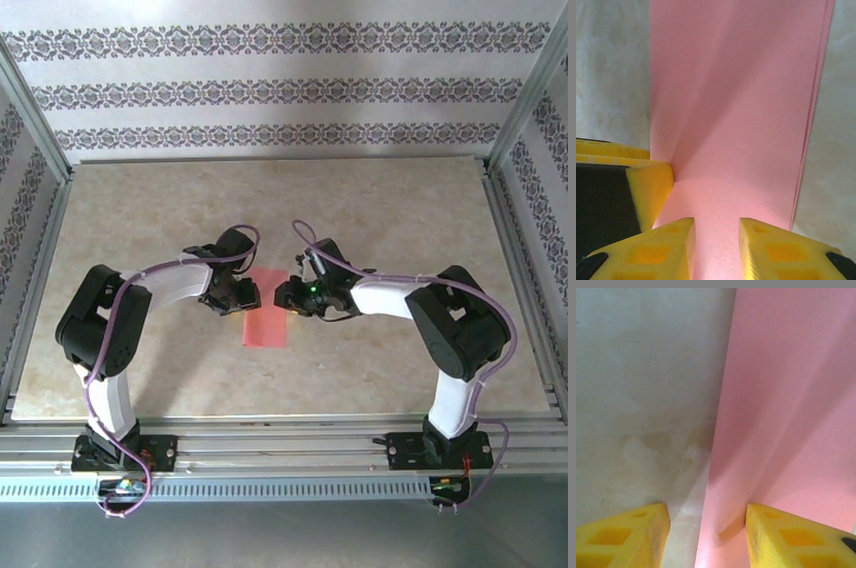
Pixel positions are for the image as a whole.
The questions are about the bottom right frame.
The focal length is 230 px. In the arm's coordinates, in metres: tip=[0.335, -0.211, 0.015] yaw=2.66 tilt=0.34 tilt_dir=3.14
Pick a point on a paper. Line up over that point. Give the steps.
Paper: pixel (800, 404)
Spot straight below the gripper: (703, 509)
Offset right in the picture ≈ 0.041 m
Offset up in the picture ≈ 0.043 m
Picture right, in the arm's axes = (cos(yaw), sin(yaw)) = (cos(2.66), sin(2.66)) = (-0.886, 0.463)
Picture up, in the arm's axes = (-sin(yaw), cos(yaw)) = (-0.463, -0.886)
Move = offset right × picture right + offset up × picture up = 0.041 × (-0.886, 0.463) + 0.043 × (-0.463, -0.886) = (-0.056, -0.019) m
Target = tip + move = (0.335, -0.211) + (-0.056, -0.019) = (0.279, -0.230) m
Distance to move = √((-0.056)² + (-0.019)²) = 0.059 m
Already lined up (within 0.02 m)? 0.059 ≥ 0.02, so no
